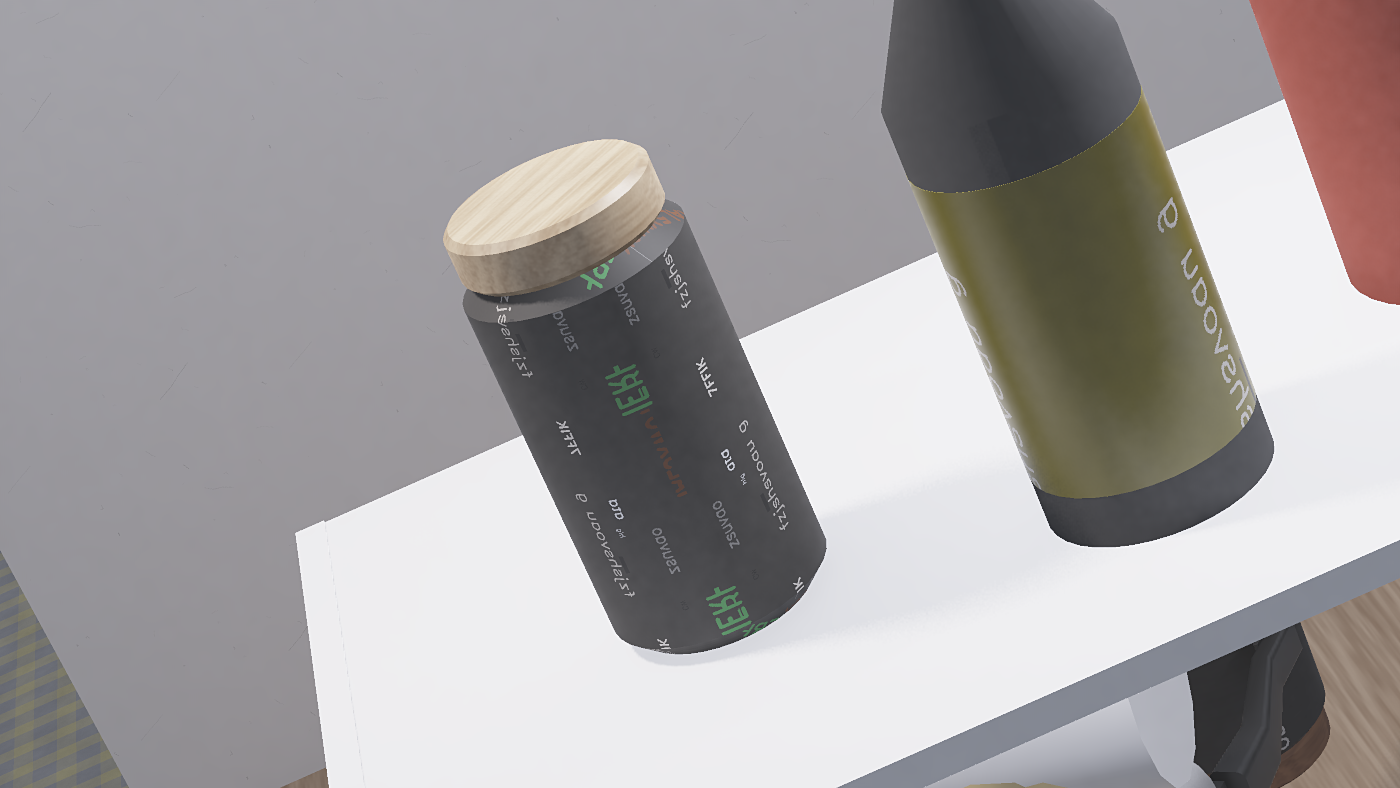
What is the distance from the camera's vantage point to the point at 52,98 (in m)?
2.129

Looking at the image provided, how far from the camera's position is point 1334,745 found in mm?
1893

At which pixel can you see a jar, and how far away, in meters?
(635,397), 0.929 meters

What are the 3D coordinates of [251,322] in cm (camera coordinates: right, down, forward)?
(-26.5, -4.2, 219.6)

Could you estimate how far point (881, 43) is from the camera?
2195 mm

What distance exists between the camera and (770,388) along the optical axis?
109.5 cm

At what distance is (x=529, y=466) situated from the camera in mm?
1114

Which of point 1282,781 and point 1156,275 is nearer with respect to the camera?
point 1156,275

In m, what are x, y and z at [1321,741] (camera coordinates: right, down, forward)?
(0.271, 0.152, 1.624)

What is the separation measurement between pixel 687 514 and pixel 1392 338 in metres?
0.191

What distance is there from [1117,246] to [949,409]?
0.493 feet

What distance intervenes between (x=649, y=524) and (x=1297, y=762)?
73.5cm

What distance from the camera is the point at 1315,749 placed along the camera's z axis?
162.0 centimetres

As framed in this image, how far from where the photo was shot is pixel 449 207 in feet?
7.185

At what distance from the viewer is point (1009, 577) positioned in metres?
0.938

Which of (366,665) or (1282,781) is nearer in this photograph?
(366,665)

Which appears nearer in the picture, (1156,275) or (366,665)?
(1156,275)

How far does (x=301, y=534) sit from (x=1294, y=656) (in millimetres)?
582
